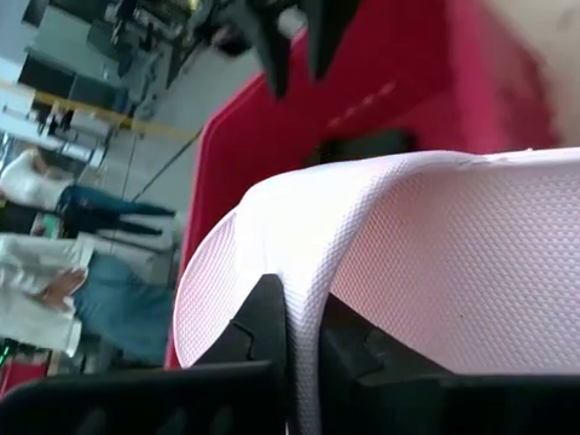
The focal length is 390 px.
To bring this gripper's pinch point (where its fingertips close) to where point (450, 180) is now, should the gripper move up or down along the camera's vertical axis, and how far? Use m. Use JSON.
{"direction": "up", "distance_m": 0.031}

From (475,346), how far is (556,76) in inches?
17.15

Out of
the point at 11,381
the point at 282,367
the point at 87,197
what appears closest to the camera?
the point at 282,367

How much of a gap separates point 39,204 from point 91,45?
3.614 meters

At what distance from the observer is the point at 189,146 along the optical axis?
3.739 meters

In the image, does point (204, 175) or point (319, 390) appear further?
point (204, 175)

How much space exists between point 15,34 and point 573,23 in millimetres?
6262

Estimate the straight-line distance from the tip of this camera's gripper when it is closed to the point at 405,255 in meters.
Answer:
0.043

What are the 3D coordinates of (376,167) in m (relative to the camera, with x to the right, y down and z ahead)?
(0.020, -0.012, 0.095)

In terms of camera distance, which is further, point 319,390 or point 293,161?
point 293,161

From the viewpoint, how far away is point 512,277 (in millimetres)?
119

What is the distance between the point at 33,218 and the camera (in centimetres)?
256.4

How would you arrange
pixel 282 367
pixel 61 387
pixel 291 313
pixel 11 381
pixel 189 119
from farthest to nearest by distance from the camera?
1. pixel 189 119
2. pixel 11 381
3. pixel 291 313
4. pixel 282 367
5. pixel 61 387

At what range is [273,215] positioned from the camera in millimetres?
121

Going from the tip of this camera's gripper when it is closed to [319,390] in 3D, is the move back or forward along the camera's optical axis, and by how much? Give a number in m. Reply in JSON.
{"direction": "back", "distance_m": 0.031}

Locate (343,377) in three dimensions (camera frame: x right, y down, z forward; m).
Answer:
(0.009, 0.026, 0.064)

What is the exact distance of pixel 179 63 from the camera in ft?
15.498

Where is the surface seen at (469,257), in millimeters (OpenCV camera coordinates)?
(54, 12, 123)

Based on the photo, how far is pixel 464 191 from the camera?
117mm

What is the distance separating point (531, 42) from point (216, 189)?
0.452 m

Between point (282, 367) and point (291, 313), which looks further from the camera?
point (291, 313)

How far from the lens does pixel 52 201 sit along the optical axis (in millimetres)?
2607

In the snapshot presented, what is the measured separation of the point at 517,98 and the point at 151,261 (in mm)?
3403

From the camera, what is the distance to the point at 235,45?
0.361 m

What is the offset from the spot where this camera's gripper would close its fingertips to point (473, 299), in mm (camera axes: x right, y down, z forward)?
(56, 5, 15)

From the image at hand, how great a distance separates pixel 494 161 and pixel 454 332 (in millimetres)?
55

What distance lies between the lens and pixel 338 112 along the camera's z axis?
579 mm
